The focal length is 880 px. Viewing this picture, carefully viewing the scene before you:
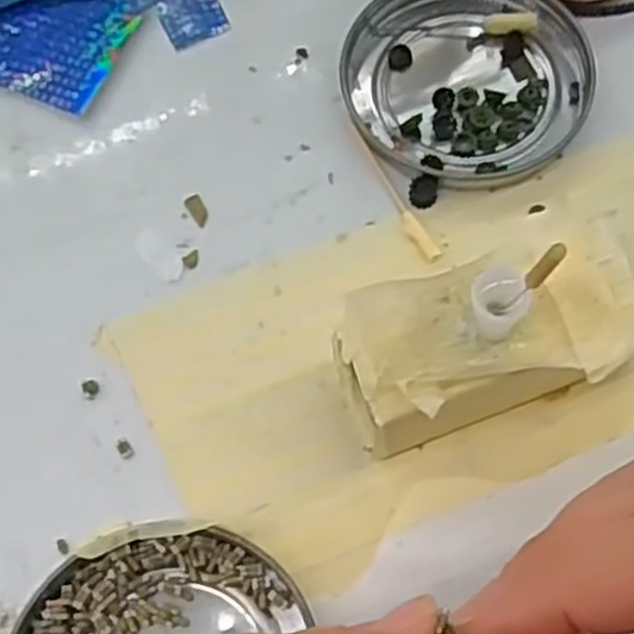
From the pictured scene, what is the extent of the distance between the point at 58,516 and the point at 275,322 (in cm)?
8.2

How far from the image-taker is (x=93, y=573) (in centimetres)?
23.5

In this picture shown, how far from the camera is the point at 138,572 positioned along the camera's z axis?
0.24m

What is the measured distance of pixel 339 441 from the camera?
249mm

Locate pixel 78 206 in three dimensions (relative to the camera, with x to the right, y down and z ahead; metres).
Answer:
(-0.074, -0.034, 0.289)

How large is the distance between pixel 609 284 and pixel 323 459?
0.09 m

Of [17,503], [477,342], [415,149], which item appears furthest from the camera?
[415,149]

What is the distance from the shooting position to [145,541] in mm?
239

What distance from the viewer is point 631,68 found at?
29.0cm

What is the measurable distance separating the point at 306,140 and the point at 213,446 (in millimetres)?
105

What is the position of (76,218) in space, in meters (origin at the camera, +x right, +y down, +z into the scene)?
(-0.074, -0.030, 0.288)

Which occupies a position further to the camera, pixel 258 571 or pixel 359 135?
pixel 359 135

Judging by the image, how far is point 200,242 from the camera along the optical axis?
0.916ft

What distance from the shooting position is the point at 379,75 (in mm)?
296

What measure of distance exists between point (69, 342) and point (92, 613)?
80 mm

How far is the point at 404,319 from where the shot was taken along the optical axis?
225 mm

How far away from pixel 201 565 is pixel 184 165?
12.8 cm

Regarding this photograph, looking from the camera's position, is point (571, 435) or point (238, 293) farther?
point (238, 293)

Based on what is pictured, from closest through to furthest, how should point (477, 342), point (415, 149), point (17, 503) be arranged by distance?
1. point (477, 342)
2. point (17, 503)
3. point (415, 149)

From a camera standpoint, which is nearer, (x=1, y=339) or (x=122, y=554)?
(x=122, y=554)

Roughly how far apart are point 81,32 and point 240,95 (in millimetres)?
58

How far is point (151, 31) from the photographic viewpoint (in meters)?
0.31

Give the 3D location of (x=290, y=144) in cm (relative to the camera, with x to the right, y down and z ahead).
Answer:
(-0.8, -5.5, 29.1)
